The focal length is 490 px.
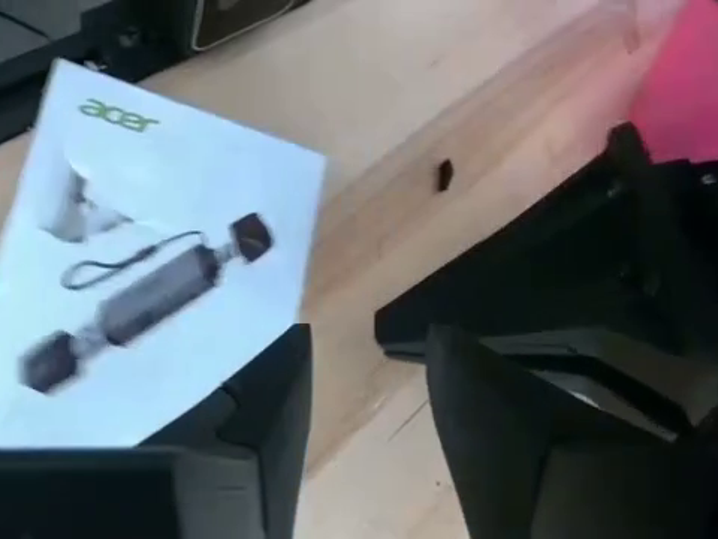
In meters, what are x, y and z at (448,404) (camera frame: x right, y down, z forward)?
(0.017, 0.025, 0.093)

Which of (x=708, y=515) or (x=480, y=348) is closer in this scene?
(x=708, y=515)

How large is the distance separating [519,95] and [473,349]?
0.586 feet

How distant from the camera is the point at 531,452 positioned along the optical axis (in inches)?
2.53

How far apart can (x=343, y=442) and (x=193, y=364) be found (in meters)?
0.062

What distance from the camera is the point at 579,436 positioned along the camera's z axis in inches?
2.44

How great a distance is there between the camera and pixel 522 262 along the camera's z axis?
0.126 metres

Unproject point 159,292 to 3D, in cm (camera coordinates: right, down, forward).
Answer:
(-5.9, 0.7, 14.1)

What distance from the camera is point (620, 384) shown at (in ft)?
0.411

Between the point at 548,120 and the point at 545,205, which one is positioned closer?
the point at 545,205

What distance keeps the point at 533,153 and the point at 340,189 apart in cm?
10.4

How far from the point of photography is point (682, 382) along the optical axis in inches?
4.08

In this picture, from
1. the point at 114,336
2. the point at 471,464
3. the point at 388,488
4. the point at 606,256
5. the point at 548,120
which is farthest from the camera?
the point at 548,120

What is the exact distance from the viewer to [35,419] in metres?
0.123

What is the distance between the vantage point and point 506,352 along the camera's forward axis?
0.415 ft

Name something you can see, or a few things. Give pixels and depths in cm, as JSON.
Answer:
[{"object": "white packet", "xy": [142, 261], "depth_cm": 14.0}]

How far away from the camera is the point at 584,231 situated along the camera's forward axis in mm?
120

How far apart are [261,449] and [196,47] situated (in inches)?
5.12
